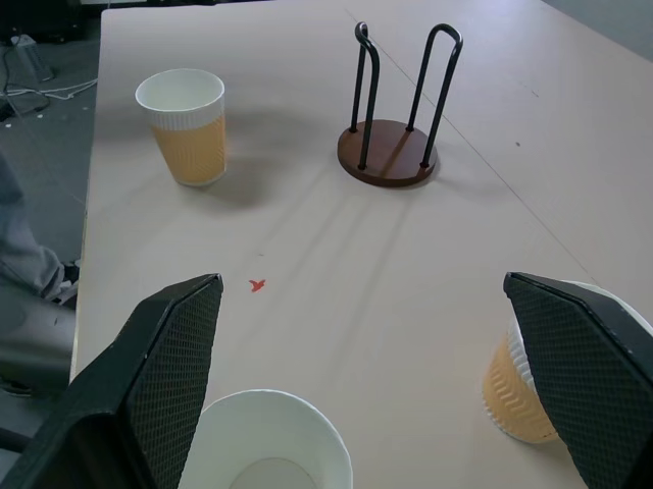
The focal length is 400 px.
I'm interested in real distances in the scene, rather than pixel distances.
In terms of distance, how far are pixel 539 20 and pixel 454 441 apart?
29.19 inches

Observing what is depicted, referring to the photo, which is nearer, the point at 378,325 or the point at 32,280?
the point at 378,325

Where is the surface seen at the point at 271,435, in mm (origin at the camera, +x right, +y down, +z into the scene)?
(-25, 97, 203)

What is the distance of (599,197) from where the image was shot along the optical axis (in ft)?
1.30

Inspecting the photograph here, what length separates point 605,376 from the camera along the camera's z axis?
0.220ft

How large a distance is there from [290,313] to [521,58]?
0.54 metres

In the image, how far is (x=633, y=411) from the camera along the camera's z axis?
62 mm

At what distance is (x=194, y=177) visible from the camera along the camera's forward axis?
0.37 m

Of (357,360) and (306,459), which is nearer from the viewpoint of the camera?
(306,459)

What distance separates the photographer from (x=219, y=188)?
14.97 inches

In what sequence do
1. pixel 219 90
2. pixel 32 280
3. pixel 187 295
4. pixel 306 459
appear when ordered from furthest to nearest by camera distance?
1. pixel 32 280
2. pixel 219 90
3. pixel 306 459
4. pixel 187 295

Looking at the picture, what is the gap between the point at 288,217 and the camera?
0.36 meters

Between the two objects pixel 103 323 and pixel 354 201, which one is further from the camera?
pixel 354 201

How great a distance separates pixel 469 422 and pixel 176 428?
0.23m

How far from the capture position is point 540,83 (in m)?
0.54

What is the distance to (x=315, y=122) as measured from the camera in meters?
0.46

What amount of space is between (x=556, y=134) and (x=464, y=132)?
0.363 ft

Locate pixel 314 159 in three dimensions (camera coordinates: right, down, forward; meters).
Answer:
(-0.007, -0.088, 0.415)

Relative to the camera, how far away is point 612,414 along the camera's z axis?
6.6 cm

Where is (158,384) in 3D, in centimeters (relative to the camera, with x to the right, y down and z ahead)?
(-2.7, 2.3, 6.6)

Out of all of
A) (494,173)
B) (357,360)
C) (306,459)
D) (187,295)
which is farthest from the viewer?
(494,173)

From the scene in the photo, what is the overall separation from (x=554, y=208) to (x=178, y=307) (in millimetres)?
400

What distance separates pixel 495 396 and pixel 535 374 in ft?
0.59
